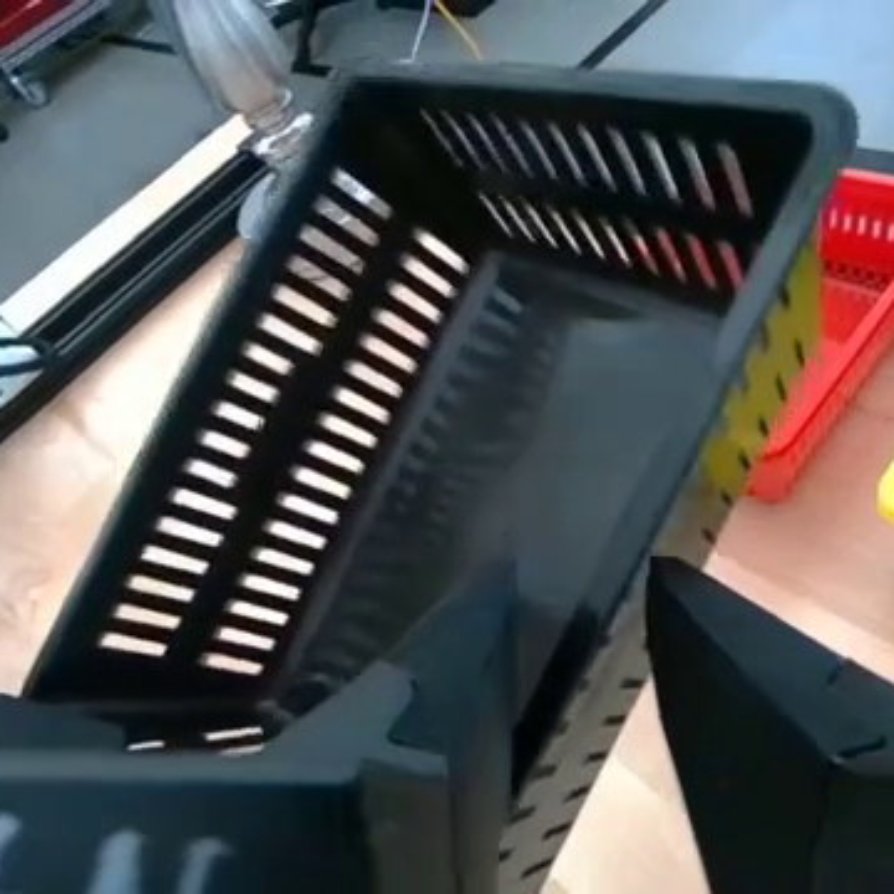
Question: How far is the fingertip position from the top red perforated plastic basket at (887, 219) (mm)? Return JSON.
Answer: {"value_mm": 317}

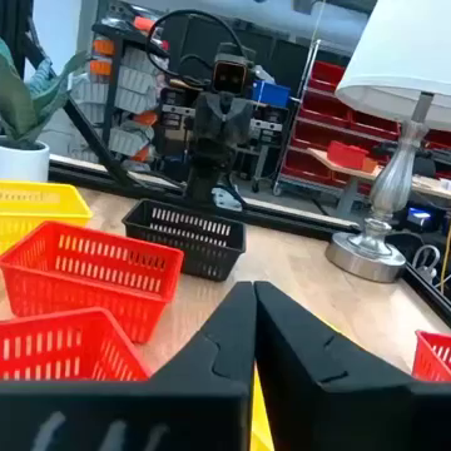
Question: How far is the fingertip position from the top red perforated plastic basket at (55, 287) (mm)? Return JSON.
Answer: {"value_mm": 270}

